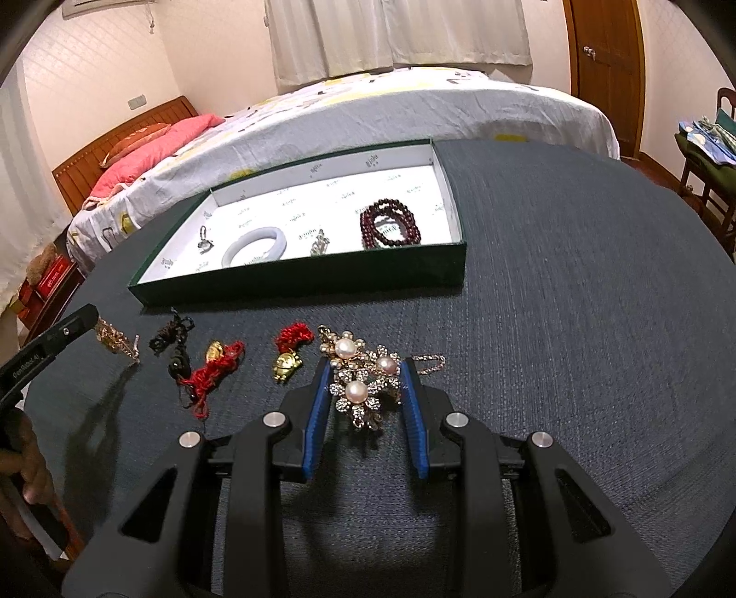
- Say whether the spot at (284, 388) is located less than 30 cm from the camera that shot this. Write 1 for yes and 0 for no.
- 1
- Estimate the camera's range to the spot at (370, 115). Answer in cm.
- Around 45.6 cm.
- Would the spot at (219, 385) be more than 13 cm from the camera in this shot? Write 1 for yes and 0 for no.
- 1
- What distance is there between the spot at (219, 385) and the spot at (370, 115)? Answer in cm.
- The distance is about 50.6 cm.
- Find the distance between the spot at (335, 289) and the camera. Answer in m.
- The depth is 0.194 m.
